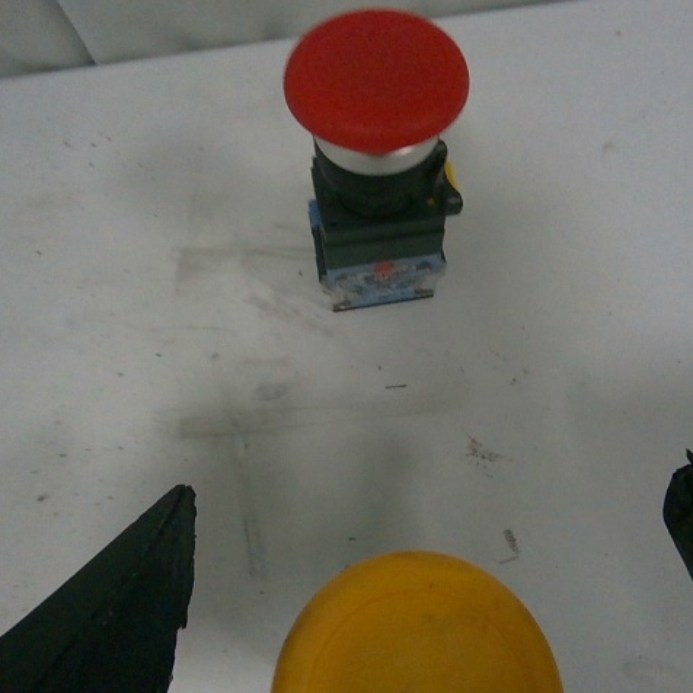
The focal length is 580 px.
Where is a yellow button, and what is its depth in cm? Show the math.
Position in the image: (418, 625)
Opposite edges: (293, 625), (537, 625)
Size in pixels = 537 - 293 = 244 px
Real size ~ 3.3 cm
Distance = focal length * real size / size in pixels = 580 * 3.3 / 244 = 7.8 cm
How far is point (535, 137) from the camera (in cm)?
20.6
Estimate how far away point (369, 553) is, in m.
0.15
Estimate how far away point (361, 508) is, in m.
0.16
